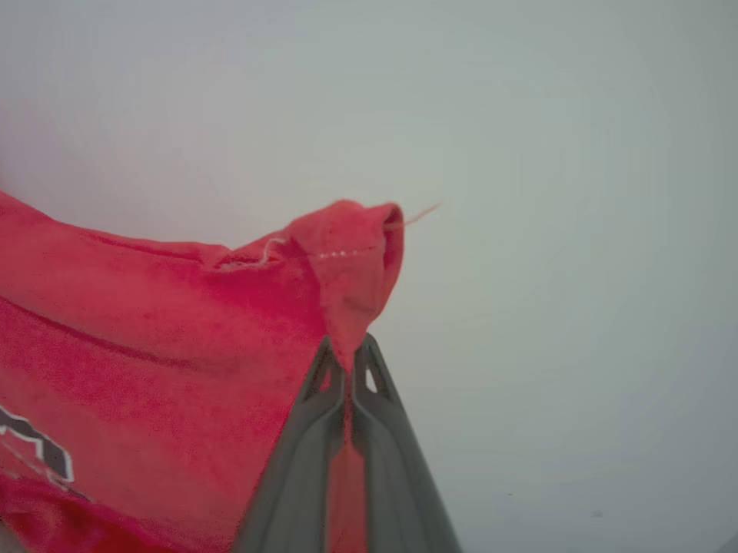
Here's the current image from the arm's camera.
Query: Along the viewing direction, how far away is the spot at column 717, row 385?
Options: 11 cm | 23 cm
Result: 23 cm
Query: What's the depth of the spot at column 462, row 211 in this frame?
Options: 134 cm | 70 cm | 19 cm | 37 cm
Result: 19 cm
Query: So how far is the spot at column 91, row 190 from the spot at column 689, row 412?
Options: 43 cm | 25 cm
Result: 43 cm
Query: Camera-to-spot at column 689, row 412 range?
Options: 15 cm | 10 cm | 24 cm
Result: 24 cm
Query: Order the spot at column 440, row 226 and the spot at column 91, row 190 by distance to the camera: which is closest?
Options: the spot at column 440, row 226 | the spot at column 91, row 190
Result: the spot at column 440, row 226
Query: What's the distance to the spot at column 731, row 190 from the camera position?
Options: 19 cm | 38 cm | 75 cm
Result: 19 cm
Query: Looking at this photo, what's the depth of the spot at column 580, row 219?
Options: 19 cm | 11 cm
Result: 19 cm
